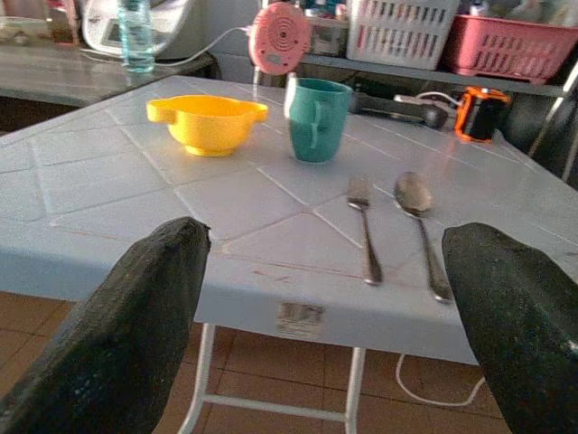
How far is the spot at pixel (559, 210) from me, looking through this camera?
0.434 meters

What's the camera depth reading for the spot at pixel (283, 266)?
0.278 meters

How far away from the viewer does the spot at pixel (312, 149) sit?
0.445 meters

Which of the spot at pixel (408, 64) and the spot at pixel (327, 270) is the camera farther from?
the spot at pixel (408, 64)

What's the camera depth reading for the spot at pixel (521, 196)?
0.459 meters

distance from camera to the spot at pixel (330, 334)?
0.261 meters

